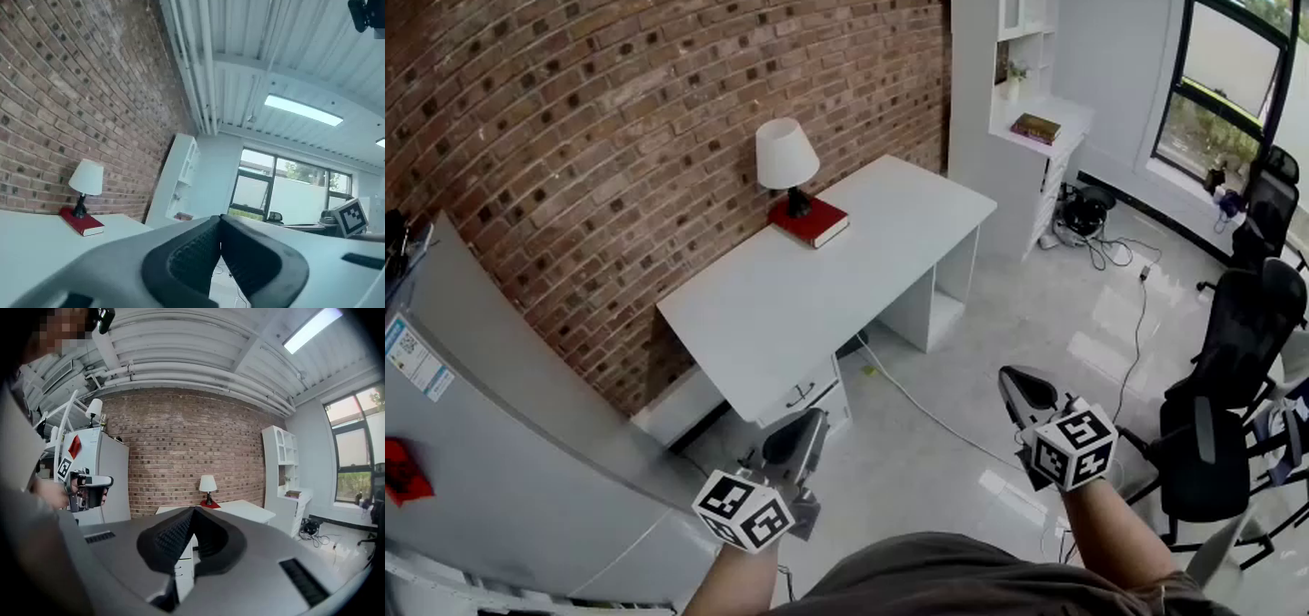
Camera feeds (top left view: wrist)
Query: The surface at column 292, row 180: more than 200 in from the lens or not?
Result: nope
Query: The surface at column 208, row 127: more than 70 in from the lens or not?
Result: yep
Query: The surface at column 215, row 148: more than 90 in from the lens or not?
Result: yep
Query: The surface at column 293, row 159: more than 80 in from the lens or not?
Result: yep
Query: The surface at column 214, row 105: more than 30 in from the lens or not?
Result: yep
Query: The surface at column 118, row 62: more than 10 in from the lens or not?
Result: yep
